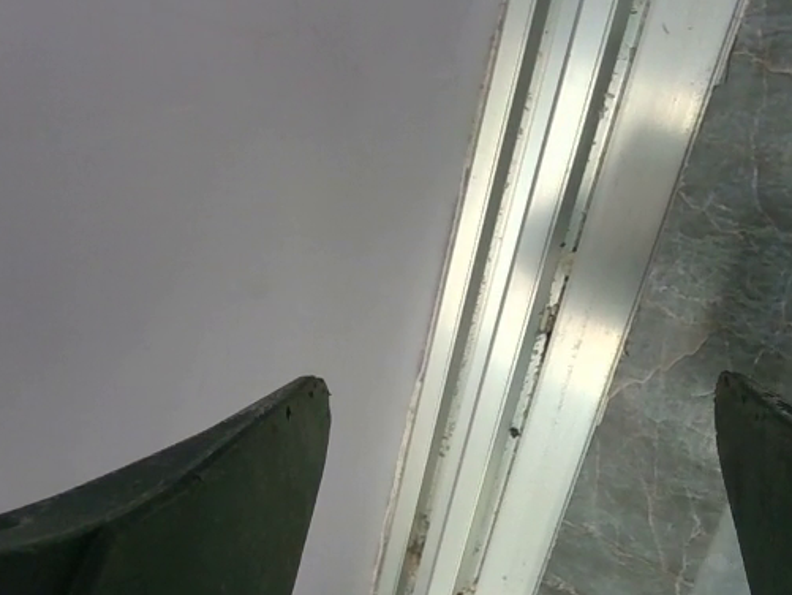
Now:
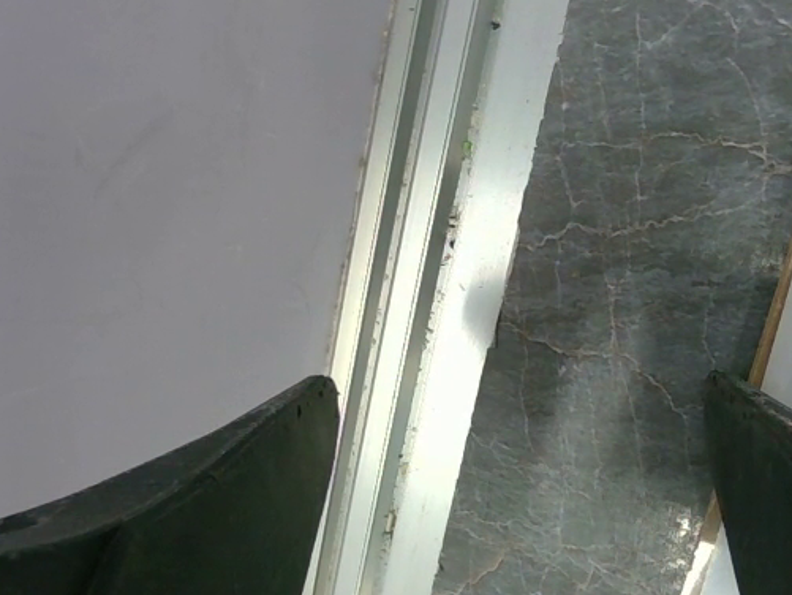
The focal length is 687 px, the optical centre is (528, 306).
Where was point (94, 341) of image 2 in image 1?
[253, 61]
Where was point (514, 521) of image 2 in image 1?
[724, 297]
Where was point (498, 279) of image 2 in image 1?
[731, 1]
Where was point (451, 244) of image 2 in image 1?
out of view
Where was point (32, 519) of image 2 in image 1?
on the gripper
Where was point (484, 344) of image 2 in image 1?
[705, 84]
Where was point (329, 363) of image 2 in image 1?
[472, 153]
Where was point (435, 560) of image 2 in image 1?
[617, 346]
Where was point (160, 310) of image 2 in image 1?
[318, 42]
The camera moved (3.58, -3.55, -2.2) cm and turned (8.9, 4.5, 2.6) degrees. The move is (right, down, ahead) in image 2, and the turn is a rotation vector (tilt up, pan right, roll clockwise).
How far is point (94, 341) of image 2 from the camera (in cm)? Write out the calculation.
Match in image 1: (253, 61)
Lens distortion: small
Without the rotation = (253, 61) rotated by (-8.9, -4.5, -2.6) degrees = (193, 183)
Parallax in y = 183 - 341 = -158 px
Pixels from centre = 183 - 306 = -123 px
Depth = (focal length * move down - pixels from centre * move ahead) / parallax = (687 * (-3.55) - (-123) * (-2.2)) / (-158) = (-2438.85 - 270.6) / (-158) = -2709.45 / (-158) = 17.1 cm
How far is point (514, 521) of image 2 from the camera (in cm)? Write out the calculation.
Match in image 1: (724, 297)
Lens distortion: small
Without the rotation = (724, 297) rotated by (-8.9, -4.5, -2.6) degrees = (670, 396)
Parallax in x = 670 - 514 = 156 px
Pixels from centre = 670 - 528 = 142 px
Depth = (focal length * move right - pixels from centre * move ahead) / parallax = (687 * 3.58 - 142 * (-2.2)) / 156 = (2459.46 - (-312.4)) / 156 = 2771.86 / 156 = 17.8 cm
